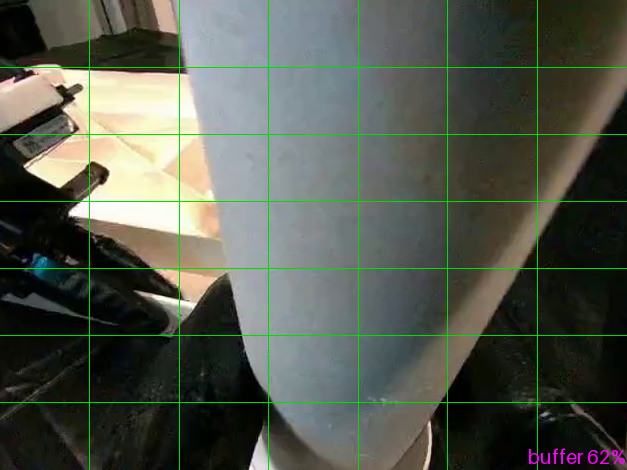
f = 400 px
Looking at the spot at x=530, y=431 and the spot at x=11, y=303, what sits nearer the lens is the spot at x=530, y=431.
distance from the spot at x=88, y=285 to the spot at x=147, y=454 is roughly 0.192 m
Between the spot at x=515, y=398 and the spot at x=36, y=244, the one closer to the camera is the spot at x=515, y=398.
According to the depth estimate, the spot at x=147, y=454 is 0.056 m from the camera.
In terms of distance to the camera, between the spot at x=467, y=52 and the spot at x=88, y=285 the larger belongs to the spot at x=88, y=285.
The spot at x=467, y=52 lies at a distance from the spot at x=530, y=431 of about 0.062 m.
